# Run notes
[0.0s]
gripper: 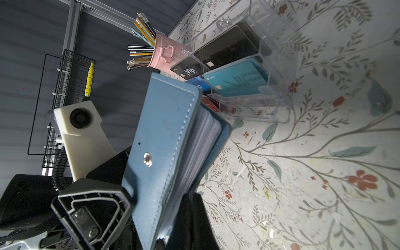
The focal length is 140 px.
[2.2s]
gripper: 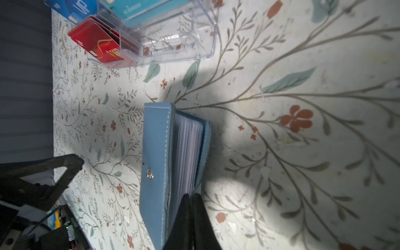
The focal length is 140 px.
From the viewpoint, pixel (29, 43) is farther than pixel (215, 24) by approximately 14 inches.
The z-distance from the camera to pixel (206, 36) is 5 inches.
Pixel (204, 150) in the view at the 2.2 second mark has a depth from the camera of 4 inches.
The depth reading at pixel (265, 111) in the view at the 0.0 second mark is 8 inches.
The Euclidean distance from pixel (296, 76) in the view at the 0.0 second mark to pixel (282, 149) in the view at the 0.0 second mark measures 3 inches.
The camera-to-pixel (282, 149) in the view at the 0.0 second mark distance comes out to 7 inches.
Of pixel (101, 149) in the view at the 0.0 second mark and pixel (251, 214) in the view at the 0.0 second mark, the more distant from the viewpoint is pixel (251, 214) in the view at the 0.0 second mark.
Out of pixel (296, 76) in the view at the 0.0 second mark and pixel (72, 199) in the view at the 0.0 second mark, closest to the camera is pixel (72, 199) in the view at the 0.0 second mark.
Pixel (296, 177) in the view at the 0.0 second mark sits 6 inches from the camera.
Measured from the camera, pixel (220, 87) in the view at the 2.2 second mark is 5 inches away.
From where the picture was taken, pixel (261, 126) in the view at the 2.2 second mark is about 4 inches away.
